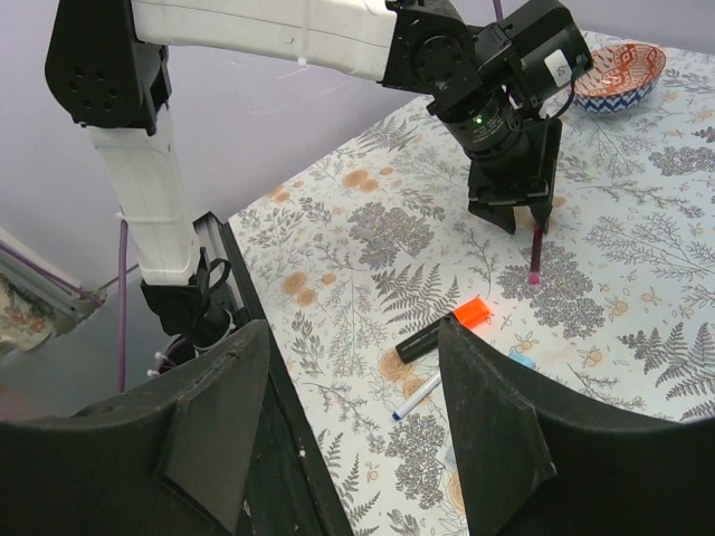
When you look at this photo, can you tell me which of the two, point (358, 496) or point (169, 382), is positioned farther away from the camera that took it? Answer: Point (358, 496).
Would point (265, 213) be more than 1 metre from the camera in this shot? Answer: Nope.
Is point (208, 228) nearer to the point the photo was taken from than point (206, 79)? Answer: Nope.
Give the depth of point (406, 341) relative to the camera. A rough figure will do. Answer: About 0.47 metres.
Quick one: depth of point (528, 288)? A rough figure will do. Answer: About 0.47 metres.
